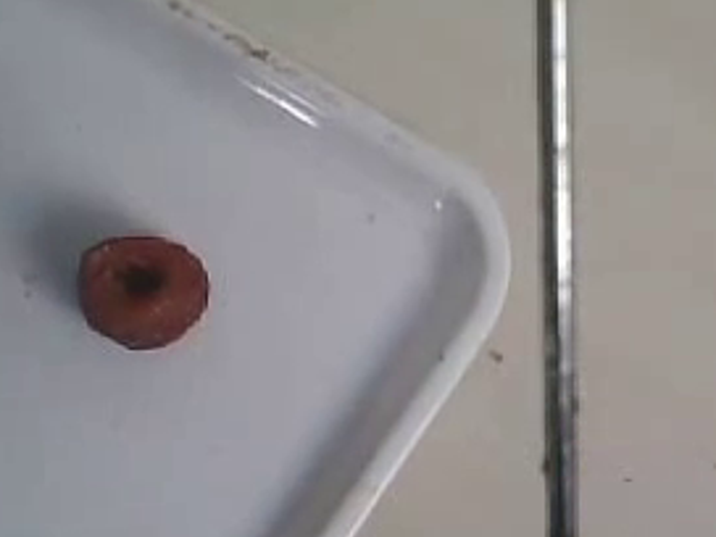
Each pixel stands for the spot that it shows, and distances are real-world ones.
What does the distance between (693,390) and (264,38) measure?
0.463 feet

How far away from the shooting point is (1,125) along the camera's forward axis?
340mm

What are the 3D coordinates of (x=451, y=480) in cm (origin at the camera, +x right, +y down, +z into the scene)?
(2.2, 4.9, 30.1)

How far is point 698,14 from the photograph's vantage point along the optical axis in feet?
1.076

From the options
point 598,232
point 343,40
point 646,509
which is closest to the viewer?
point 646,509

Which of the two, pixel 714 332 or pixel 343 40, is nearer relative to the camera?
pixel 714 332

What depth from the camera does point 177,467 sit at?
30.8 cm

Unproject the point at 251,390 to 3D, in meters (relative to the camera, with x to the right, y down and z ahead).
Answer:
(-0.025, 0.029, 0.311)

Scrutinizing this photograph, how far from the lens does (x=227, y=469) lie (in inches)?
12.06

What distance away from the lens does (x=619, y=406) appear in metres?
0.300

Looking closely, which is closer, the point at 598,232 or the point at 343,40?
the point at 598,232

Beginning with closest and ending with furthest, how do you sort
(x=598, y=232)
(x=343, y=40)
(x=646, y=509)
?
(x=646, y=509), (x=598, y=232), (x=343, y=40)

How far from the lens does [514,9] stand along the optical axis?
335 mm

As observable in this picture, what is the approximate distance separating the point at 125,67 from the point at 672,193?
14.1 centimetres

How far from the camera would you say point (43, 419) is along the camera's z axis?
31.5cm

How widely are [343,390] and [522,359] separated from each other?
0.141 feet

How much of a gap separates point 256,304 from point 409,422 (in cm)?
4.9

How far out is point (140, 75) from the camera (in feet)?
1.114

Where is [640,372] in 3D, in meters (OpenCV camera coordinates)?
(0.067, 0.025, 0.302)

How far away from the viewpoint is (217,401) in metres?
0.311

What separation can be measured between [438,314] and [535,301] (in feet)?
0.078

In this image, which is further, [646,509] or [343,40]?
[343,40]

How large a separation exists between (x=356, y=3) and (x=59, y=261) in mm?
98
